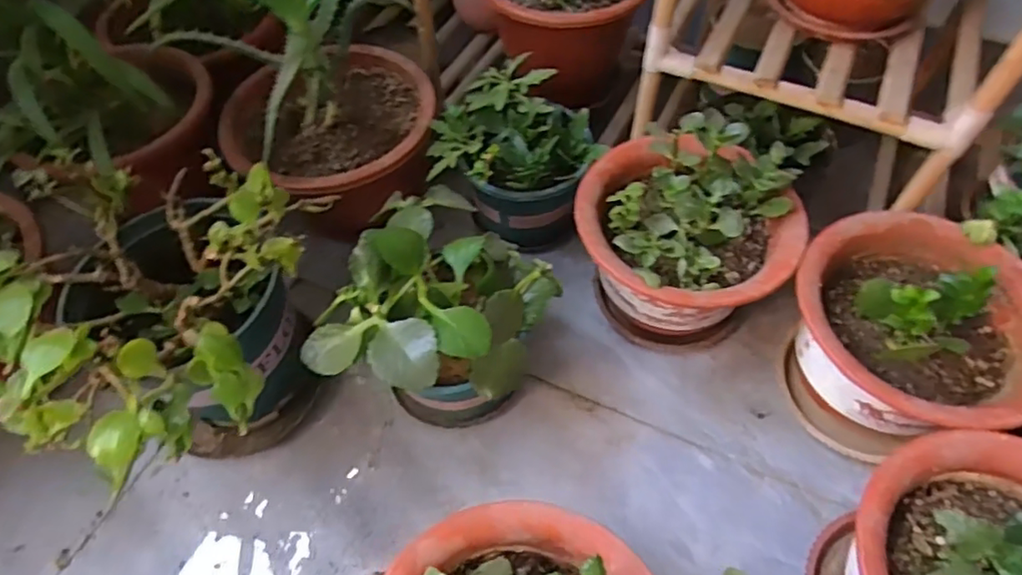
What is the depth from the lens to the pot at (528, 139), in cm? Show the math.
Opposite edges: (442, 112), (568, 230)
Real size parallel to the image plane ≈ 18.8 cm
Size in the image = √((568 - 442)² + (230 - 112)²) = 173 px
Focal length ≈ 600 px
Distance from the camera = focal length × real size / size in the image = 600 × 18.8 / 173 = 65.2 cm
